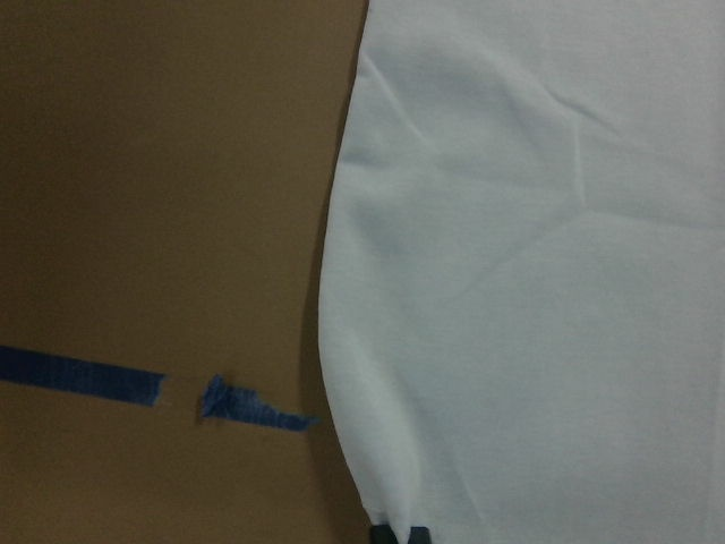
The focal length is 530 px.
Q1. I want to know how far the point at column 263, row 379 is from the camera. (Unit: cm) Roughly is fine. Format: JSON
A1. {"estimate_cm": 17}

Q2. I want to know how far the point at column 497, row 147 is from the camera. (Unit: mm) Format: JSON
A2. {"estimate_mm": 186}

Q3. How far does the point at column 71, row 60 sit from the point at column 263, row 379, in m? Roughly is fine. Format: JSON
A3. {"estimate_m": 0.13}

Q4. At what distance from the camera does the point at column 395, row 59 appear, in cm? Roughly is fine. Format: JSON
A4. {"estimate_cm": 19}

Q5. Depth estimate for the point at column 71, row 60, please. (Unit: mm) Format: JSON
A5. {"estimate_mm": 177}

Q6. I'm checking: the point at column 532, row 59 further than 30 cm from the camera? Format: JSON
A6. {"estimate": false}

